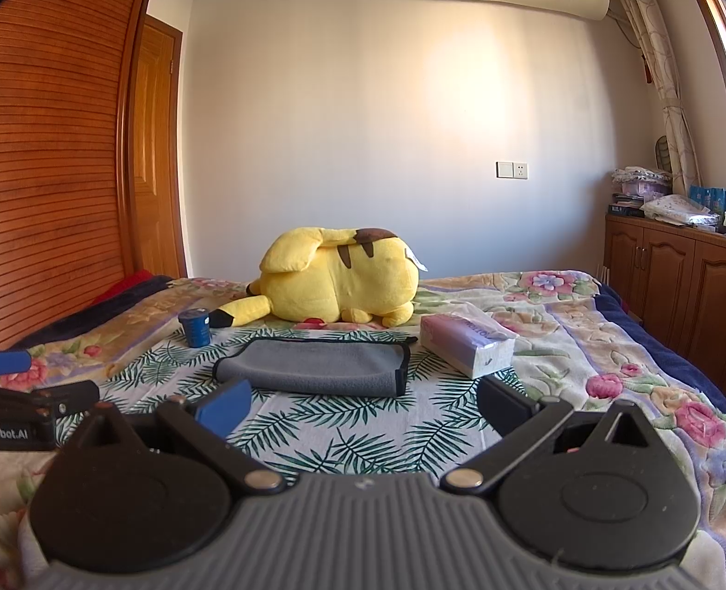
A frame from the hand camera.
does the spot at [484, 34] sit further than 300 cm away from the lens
no
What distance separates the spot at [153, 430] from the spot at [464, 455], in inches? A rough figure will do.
Roughly 13 in.
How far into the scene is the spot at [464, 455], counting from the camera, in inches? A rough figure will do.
13 in from the camera.
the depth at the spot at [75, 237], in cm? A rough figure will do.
I'd say 70 cm.
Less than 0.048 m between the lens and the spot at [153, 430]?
no
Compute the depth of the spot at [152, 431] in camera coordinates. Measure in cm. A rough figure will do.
I'd say 7 cm.
